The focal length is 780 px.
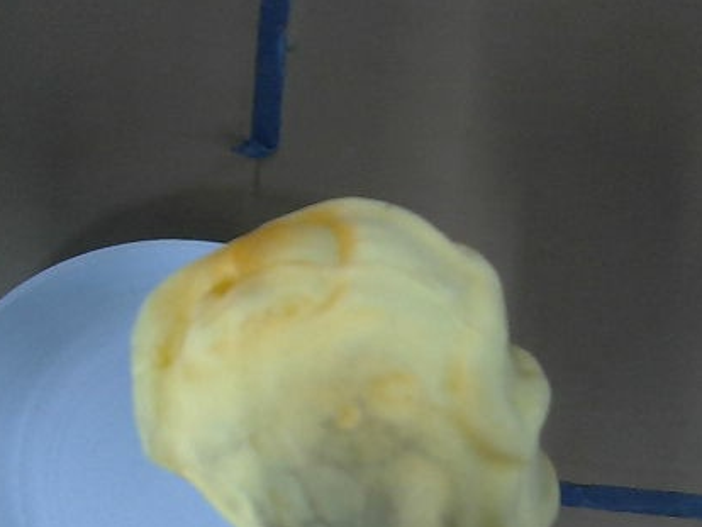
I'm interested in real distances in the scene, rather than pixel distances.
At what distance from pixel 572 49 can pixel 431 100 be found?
5.1 centimetres

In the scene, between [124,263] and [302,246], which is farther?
[124,263]

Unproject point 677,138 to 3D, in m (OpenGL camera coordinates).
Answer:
(0.115, 0.044, -0.276)

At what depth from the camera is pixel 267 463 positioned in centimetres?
13.5

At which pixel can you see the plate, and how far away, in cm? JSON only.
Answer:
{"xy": [36, 492], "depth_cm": 29.8}

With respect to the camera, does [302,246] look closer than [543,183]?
Yes

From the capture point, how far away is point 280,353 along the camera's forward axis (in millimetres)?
139

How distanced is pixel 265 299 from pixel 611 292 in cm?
17.9

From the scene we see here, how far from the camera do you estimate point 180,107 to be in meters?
0.282

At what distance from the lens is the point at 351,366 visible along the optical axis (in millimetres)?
139

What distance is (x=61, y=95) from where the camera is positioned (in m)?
0.284

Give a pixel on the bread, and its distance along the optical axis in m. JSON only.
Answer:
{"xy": [348, 439], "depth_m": 0.134}

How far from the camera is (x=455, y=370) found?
0.141 meters

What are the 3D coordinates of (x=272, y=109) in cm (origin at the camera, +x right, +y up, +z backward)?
(-2.8, 5.4, -28.1)

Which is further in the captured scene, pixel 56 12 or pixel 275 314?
pixel 56 12

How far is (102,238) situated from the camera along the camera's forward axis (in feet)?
0.950

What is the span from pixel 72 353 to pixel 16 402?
0.029 metres

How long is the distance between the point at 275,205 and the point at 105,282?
65 millimetres

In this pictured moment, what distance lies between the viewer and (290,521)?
5.24 inches
